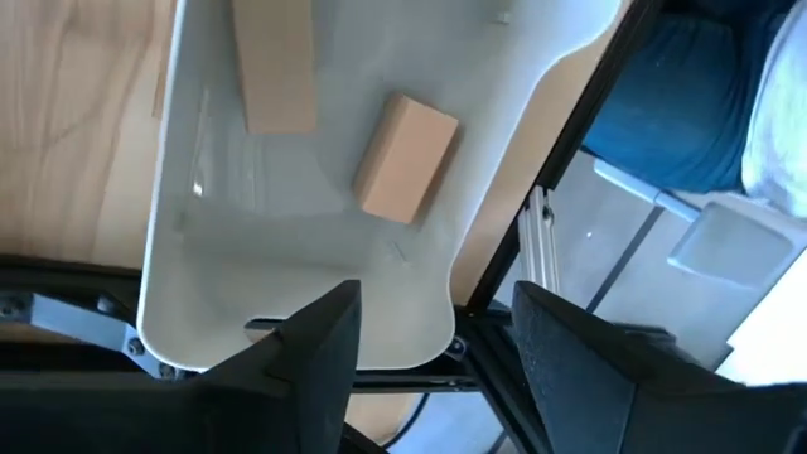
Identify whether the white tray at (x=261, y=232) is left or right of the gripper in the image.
Left for the white tray at (x=261, y=232).
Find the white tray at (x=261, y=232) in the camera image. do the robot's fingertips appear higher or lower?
The robot's fingertips are lower in the camera image.
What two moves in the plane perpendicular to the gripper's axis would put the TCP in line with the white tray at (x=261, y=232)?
Move the gripper 9.1 cm to the left and 2.3 cm down.
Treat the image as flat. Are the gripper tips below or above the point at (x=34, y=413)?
The gripper tips appear above the point at (x=34, y=413) in the image.
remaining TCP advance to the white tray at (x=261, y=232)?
Around 11.7 cm to go.
